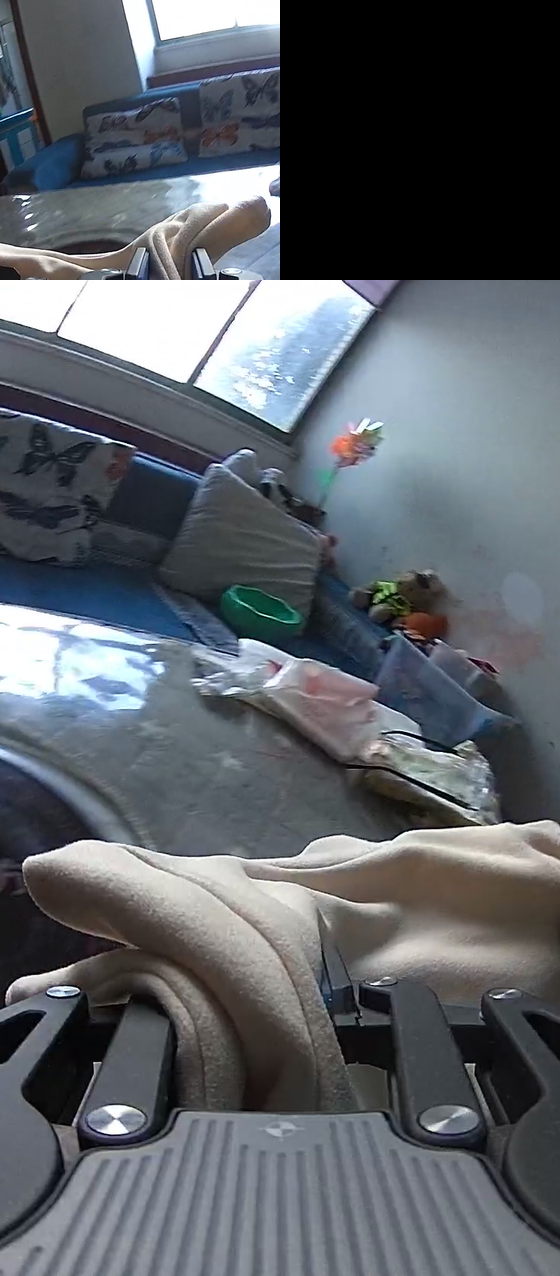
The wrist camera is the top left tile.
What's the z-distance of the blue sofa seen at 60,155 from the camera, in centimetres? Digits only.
188.9
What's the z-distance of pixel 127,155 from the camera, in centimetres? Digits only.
189.0
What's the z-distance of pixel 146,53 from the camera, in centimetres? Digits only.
248.3
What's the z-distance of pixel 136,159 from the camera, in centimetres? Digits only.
183.9
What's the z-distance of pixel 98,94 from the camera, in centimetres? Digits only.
230.4
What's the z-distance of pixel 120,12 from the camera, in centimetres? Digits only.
212.3
